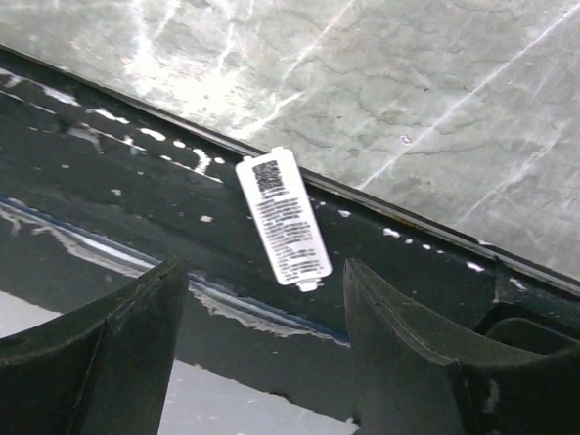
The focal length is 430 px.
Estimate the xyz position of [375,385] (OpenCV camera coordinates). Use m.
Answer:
(0.020, 0.040, 0.100)

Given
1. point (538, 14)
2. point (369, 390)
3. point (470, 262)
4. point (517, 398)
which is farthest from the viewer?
point (470, 262)

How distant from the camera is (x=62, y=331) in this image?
8.0cm

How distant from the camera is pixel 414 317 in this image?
0.092m

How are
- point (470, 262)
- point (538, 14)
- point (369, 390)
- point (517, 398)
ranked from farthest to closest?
point (470, 262), point (538, 14), point (369, 390), point (517, 398)

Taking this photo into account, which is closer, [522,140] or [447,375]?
[447,375]

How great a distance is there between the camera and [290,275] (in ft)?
0.603

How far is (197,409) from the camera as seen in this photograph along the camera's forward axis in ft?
0.780

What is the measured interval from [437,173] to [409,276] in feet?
0.154

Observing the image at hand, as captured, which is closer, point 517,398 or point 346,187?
point 517,398

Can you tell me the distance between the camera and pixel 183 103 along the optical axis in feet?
0.531

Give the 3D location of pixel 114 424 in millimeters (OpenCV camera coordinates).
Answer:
(-36, 43, 86)

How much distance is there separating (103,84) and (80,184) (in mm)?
47

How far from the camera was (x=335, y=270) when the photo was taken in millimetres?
186

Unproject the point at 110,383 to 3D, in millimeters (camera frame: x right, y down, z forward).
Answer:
(-36, 33, 83)

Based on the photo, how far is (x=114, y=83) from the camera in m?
0.162

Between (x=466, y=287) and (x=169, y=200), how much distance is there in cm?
13.2

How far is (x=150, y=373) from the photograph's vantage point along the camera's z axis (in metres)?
0.108

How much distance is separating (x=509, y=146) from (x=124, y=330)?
0.140m

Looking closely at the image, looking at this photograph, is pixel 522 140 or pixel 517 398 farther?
pixel 522 140

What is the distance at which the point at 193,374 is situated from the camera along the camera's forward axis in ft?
0.738

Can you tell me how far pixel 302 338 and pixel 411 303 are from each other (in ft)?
0.358
